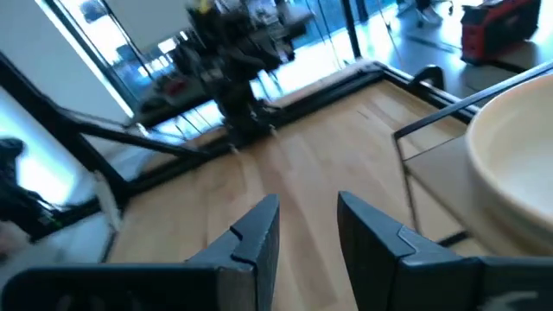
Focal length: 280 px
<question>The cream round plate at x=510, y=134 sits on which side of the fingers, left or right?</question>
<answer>right</answer>
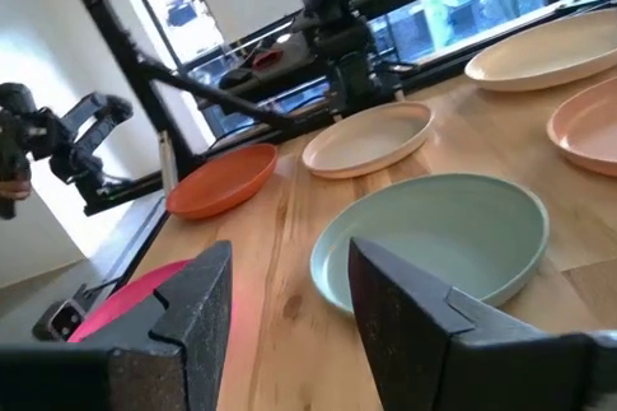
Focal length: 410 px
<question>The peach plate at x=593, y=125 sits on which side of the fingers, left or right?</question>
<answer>right</answer>
